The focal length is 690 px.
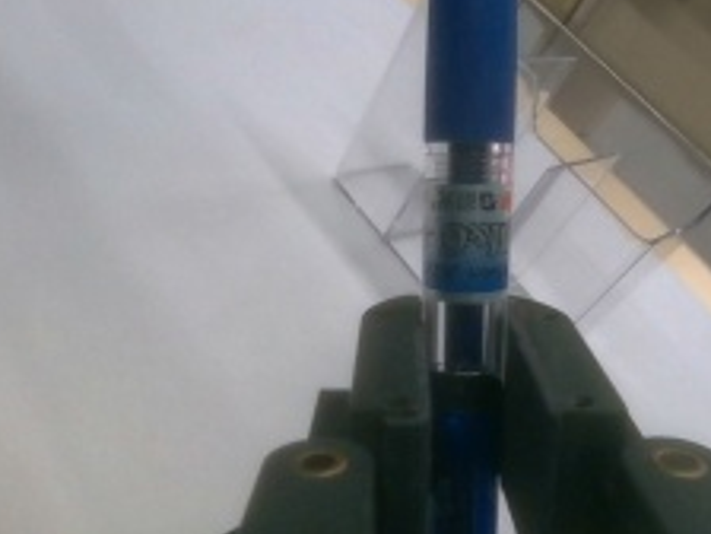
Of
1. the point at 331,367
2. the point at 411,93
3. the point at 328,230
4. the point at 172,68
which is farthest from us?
the point at 172,68

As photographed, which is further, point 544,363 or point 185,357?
point 185,357

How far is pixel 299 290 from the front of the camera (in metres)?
0.265

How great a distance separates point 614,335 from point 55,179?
25.7 centimetres

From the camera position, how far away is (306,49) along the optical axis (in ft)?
1.306

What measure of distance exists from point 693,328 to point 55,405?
32.6 cm

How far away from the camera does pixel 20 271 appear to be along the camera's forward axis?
22.0 cm

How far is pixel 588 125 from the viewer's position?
0.937 ft

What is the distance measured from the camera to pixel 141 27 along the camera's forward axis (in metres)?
0.340

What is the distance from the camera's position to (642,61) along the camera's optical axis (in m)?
1.587

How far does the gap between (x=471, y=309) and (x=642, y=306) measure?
31.9cm

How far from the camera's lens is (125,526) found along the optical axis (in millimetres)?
180

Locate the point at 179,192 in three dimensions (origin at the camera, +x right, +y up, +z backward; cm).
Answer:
(-6.8, 2.9, -27.5)

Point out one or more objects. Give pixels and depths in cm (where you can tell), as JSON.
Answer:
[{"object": "clear plastic organizer", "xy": [617, 195]}, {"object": "blue pen", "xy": [471, 68], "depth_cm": 7.8}]

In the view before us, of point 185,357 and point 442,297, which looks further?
point 185,357

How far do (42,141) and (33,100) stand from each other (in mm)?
24

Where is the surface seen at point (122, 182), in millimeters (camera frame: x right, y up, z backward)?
(-86, 31, -265)

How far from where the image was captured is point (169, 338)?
0.226 metres
